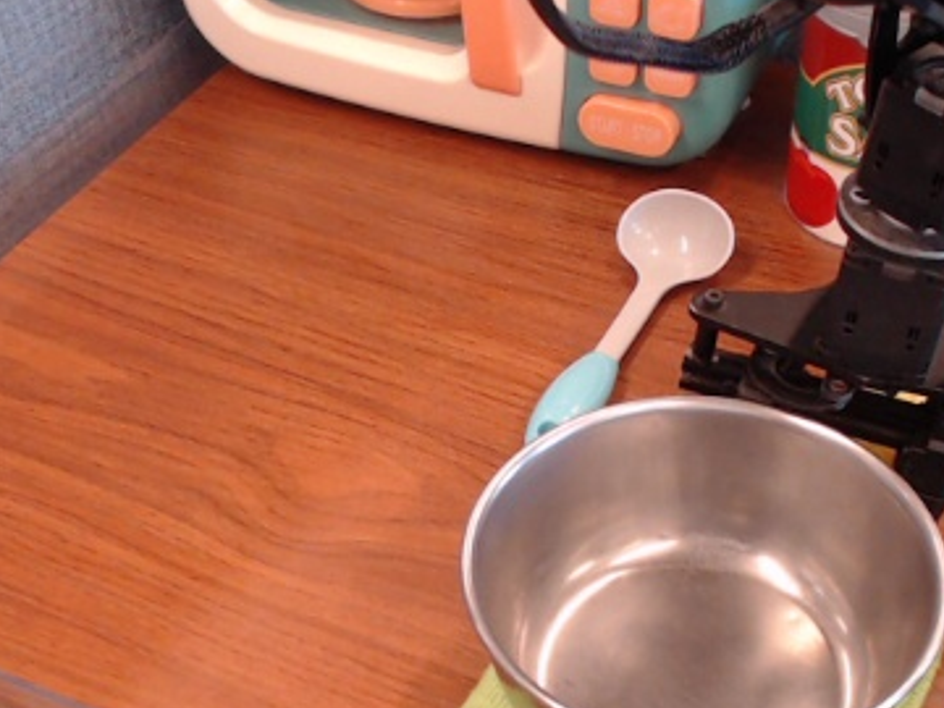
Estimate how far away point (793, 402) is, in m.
0.443
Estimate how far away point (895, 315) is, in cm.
40.6
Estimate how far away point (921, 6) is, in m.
0.315
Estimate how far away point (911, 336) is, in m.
0.408
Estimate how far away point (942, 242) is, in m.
0.384
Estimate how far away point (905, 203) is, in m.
0.385
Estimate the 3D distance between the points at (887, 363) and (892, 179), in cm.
5.2
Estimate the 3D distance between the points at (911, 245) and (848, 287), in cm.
2.5
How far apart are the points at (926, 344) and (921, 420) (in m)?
0.034
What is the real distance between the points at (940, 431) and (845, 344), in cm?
4.0
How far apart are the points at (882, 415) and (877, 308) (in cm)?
4.0
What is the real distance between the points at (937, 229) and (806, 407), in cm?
7.5
